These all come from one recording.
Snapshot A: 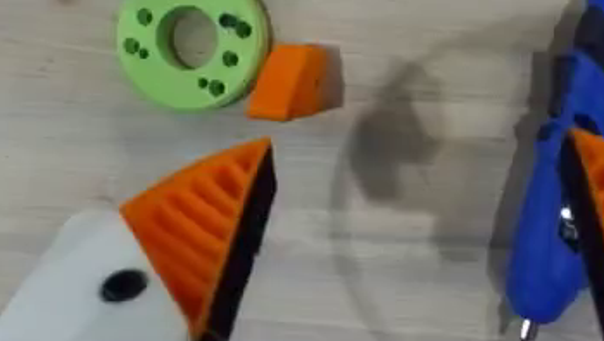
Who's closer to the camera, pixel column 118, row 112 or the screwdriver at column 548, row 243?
the screwdriver at column 548, row 243
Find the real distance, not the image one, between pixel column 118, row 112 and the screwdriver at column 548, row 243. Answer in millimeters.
roughly 275 mm
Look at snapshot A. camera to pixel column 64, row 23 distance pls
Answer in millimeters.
roughly 421 mm
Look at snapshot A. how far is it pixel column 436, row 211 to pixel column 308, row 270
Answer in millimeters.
roughly 89 mm
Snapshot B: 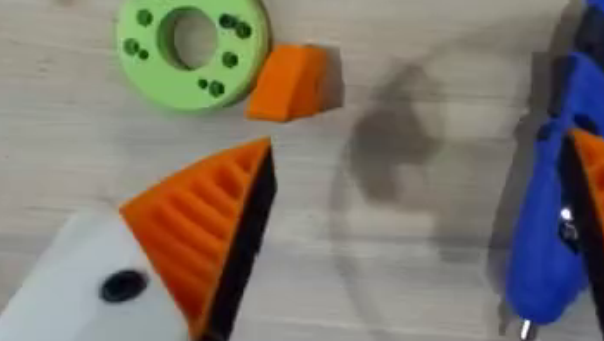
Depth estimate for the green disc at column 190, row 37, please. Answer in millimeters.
roughly 404 mm
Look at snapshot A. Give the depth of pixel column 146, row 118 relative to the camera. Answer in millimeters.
roughly 419 mm
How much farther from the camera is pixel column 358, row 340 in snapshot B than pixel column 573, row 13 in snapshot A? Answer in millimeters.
59 mm
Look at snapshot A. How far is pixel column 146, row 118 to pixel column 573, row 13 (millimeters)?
roughly 273 mm
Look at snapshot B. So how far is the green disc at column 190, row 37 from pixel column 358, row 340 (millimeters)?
roughly 218 mm
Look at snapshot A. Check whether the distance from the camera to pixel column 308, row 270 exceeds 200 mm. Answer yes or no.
yes
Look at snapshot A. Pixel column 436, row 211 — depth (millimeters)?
roughly 387 mm
